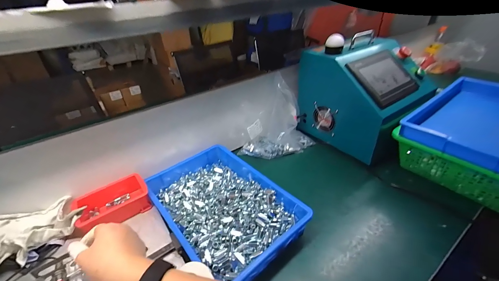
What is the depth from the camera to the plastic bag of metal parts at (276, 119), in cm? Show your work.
Edges: (279, 73), (238, 154)
Actual size parallel to the image plane ≈ 28.7 cm
Size in the image = √((279 - 238)² + (154 - 73)²) = 91 px
Focal length ≈ 230 px
Distance from the camera = focal length × actual size / size in the image = 230 × 28.7 / 91 = 72.5 cm
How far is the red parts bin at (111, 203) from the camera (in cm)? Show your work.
Edges: (74, 223), (147, 191)
Actual size parallel to the image plane ≈ 19.1 cm
Size in the image = √((147 - 74)² + (223 - 191)²) = 80 px
Distance from the camera = focal length × actual size / size in the image = 230 × 19.1 / 80 = 54.9 cm
